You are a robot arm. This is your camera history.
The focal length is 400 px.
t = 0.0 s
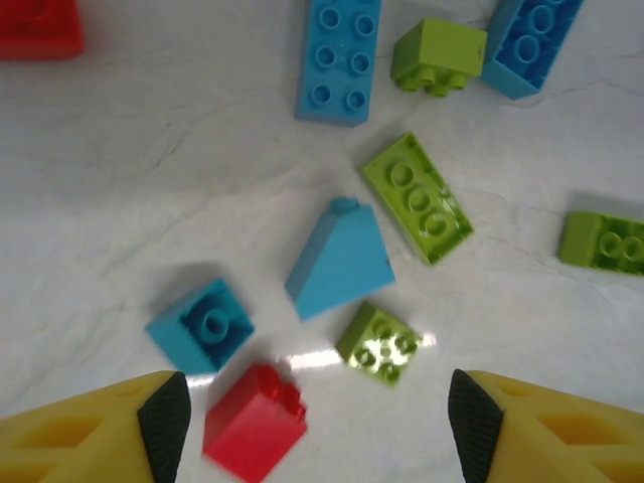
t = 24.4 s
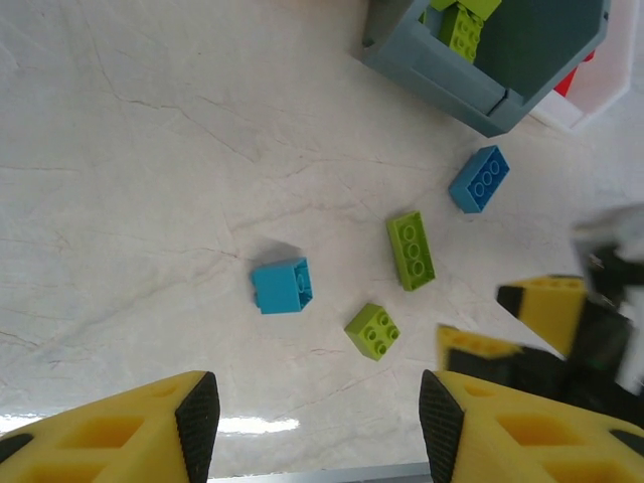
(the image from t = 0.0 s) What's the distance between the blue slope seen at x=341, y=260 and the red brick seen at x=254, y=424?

~83 millimetres

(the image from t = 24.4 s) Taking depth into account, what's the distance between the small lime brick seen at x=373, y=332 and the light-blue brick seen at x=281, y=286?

Around 91 millimetres, point to point.

